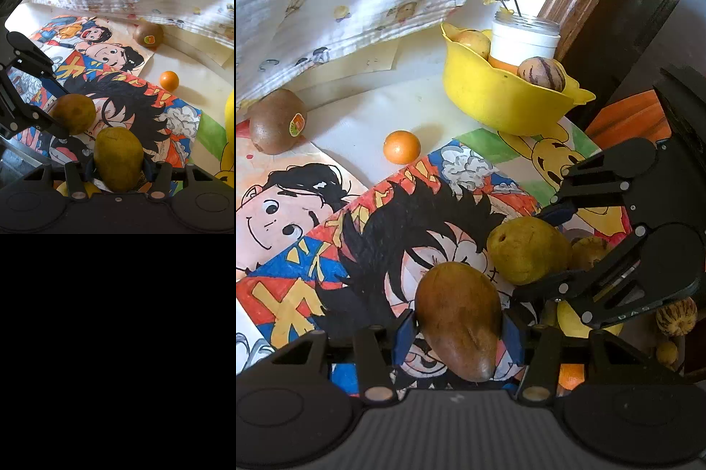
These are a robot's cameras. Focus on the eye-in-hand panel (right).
From where this photo was taken, how far away is the kiwi located at x=276, y=120?
Relative to the camera, the kiwi located at x=276, y=120 sits at a depth of 16.9 cm.
The small orange located at x=401, y=146 and the spot at pixel x=596, y=320: which of them is farther from the lens?
Looking at the small orange located at x=401, y=146 and the spot at pixel x=596, y=320, the one further back is the small orange located at x=401, y=146.
What's the depth of the brown pear located at x=459, y=318 in this frame?
In camera coordinates, the brown pear located at x=459, y=318 has a depth of 13.2 cm.
